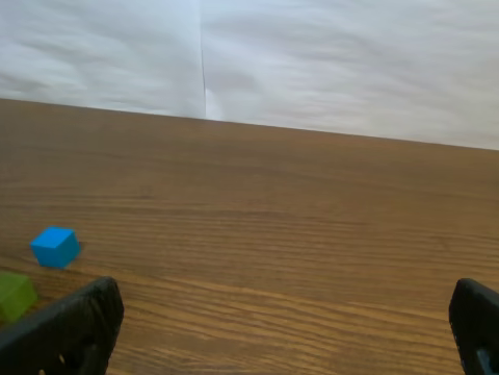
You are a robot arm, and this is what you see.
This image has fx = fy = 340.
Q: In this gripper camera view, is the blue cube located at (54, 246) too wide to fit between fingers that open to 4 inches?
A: no
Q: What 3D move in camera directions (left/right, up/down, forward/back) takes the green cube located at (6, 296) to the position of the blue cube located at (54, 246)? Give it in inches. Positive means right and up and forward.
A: (+0.0, +1.2, +2.1)
